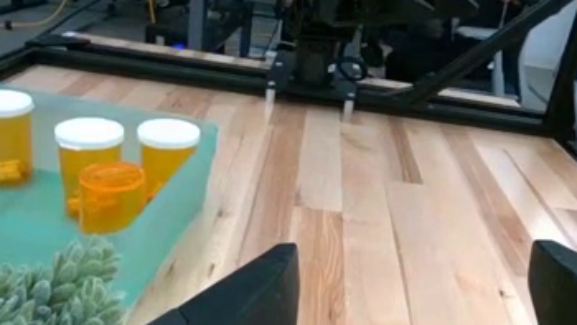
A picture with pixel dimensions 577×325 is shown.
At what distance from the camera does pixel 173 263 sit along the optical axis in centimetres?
38.6

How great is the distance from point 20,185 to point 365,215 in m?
0.28

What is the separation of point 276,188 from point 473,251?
0.617 ft

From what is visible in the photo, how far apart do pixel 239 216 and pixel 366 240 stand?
0.348ft

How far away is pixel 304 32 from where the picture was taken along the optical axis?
2.312 ft

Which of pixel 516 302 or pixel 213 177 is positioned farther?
pixel 213 177

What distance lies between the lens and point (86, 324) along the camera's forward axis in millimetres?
178

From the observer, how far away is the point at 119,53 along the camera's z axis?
822 millimetres

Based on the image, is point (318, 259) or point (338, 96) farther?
point (338, 96)

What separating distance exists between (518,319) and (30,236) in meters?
0.31

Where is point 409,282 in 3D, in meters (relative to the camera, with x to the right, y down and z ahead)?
(0.091, 0.090, 0.388)

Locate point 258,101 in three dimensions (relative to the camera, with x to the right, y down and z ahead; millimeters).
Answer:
(-37, -81, 724)

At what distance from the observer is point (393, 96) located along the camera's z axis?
0.74 m

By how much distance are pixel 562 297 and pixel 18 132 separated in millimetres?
443

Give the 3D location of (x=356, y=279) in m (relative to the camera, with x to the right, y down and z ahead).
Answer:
(0.050, 0.085, 0.385)

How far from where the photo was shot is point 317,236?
1.426ft

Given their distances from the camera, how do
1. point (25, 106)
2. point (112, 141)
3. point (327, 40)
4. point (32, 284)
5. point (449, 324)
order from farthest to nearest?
1. point (327, 40)
2. point (25, 106)
3. point (112, 141)
4. point (449, 324)
5. point (32, 284)

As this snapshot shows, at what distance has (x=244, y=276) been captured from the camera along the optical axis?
0.09 meters

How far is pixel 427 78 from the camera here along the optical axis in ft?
2.44

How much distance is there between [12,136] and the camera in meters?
0.44

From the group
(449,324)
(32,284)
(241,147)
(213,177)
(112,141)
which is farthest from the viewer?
(241,147)

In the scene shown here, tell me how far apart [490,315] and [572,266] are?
0.31 meters

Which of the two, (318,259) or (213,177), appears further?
(213,177)
